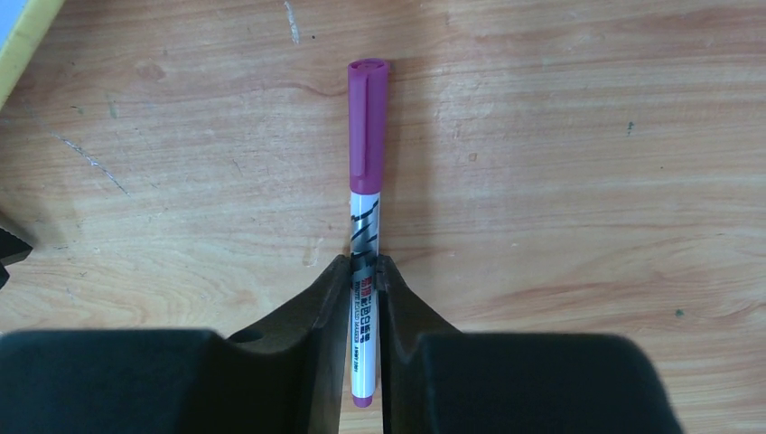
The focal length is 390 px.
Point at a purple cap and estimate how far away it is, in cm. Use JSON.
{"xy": [368, 70], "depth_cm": 11.5}
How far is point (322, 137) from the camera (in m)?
0.13
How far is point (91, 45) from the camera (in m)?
0.12
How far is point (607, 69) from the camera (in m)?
0.12
